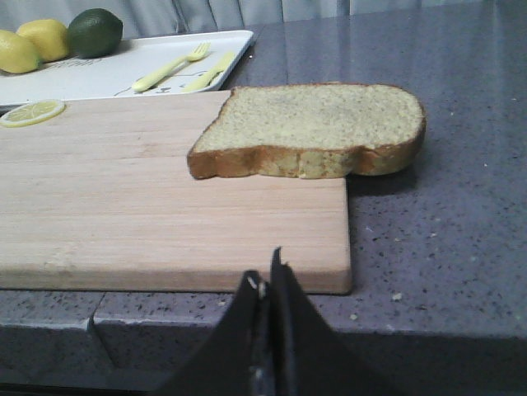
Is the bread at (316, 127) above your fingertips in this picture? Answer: Yes.
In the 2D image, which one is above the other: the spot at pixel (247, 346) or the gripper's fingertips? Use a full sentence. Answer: In the 2D image, the gripper's fingertips are above the spot at pixel (247, 346).
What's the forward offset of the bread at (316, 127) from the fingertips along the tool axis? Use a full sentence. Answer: Looking down the gripper's axis, the fingertips are behind the bread at (316, 127) by 159 mm.
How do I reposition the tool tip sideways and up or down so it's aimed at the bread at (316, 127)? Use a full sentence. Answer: Lining the jaws up with the bread at (316, 127) requires a translation of 32 mm to the right and 16 mm up.
